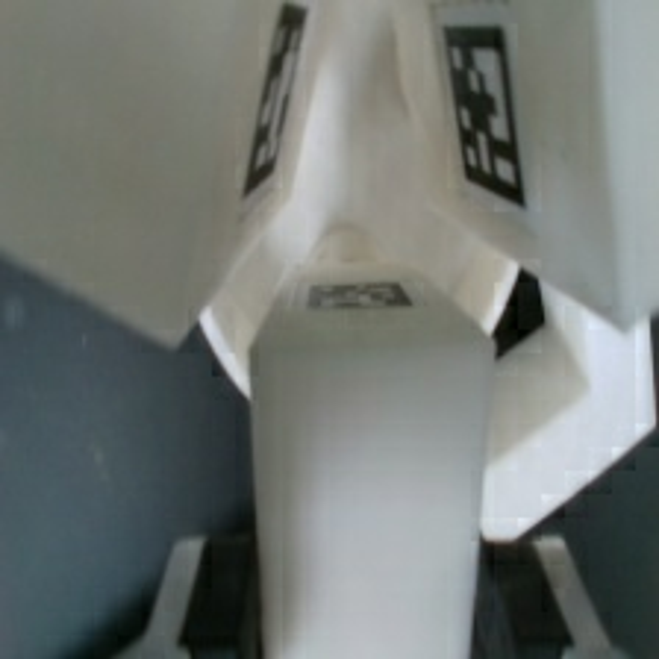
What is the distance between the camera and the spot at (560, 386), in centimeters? The spot at (560, 386) sits about 14.9 centimeters away.
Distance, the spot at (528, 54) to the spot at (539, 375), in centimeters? Somewhere around 9.6 centimeters.
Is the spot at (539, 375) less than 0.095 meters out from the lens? nope
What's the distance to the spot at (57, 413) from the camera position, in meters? I'd say 0.165 meters.
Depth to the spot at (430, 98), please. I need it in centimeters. The camera is 11.2 centimeters from the spot at (430, 98).
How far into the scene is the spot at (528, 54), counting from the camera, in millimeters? The camera is 74 millimeters from the spot at (528, 54).
